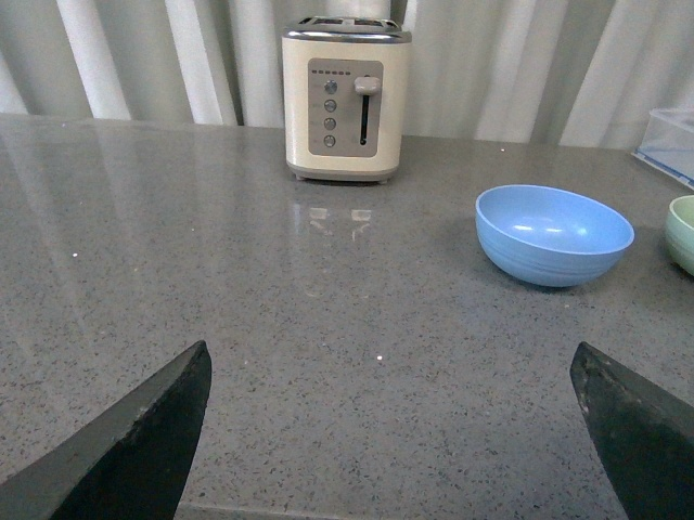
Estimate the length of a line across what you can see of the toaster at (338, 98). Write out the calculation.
Actual size ≈ 14.8 cm
Edge pixels: (284, 96), (404, 101)
Size in pixels = √((404 - 284)² + (101 - 96)²) = 120 px
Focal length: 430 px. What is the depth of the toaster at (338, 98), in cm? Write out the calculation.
Depth = focal length · actual size / size in pixels = 430 · 14.8 / 120 = 53.0 cm
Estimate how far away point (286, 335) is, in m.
0.329
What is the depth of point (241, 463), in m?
0.238
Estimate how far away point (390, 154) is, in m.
0.562
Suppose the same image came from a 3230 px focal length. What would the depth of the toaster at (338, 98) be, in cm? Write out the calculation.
Depth = focal length · actual size / size in pixels = 3230 · 14.8 / 120 = 398.4 cm
